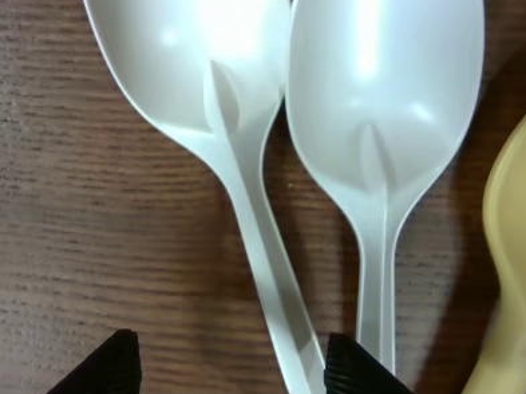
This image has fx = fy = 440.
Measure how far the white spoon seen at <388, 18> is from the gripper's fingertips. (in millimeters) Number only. 75
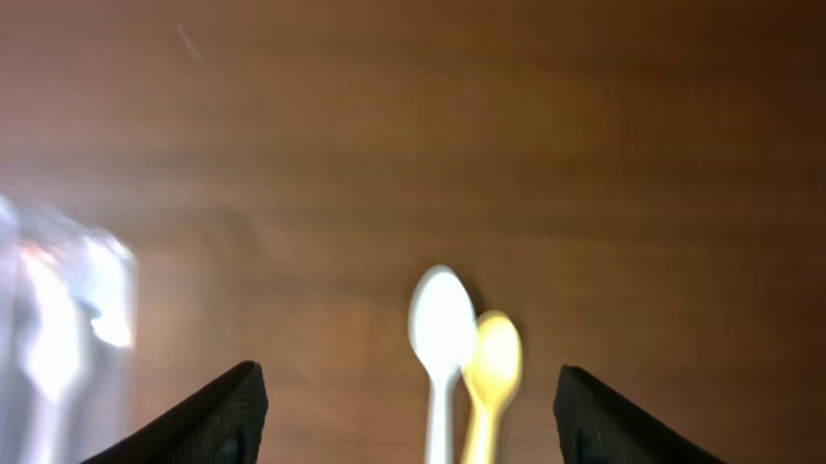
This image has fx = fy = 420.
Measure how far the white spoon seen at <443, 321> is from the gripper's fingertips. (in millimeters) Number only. 166
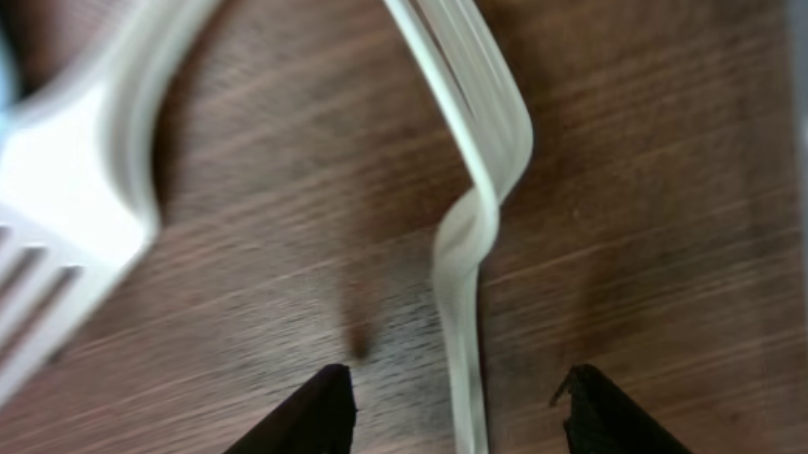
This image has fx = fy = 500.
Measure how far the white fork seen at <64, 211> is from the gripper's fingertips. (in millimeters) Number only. 77
